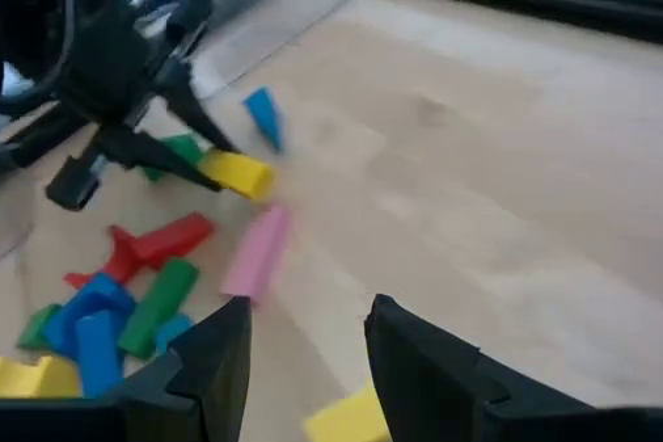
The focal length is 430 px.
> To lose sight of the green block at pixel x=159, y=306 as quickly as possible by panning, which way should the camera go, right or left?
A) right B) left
A) right
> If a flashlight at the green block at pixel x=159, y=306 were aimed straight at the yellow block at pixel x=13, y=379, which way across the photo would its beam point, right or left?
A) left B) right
A) left
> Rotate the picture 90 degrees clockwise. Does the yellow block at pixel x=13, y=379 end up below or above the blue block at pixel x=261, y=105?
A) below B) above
B) above
